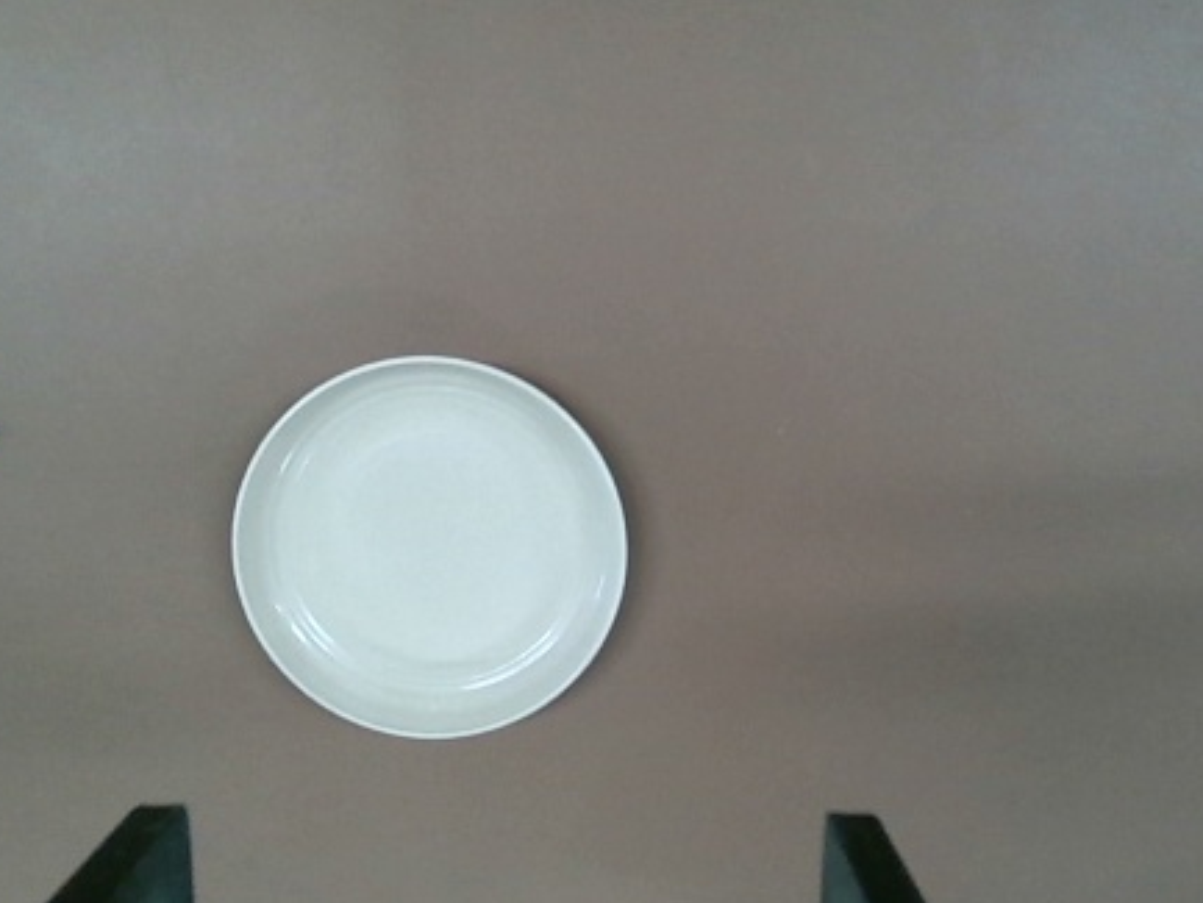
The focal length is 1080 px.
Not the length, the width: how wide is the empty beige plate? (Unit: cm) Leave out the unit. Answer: 20.1
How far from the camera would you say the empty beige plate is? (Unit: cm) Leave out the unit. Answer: 56.0
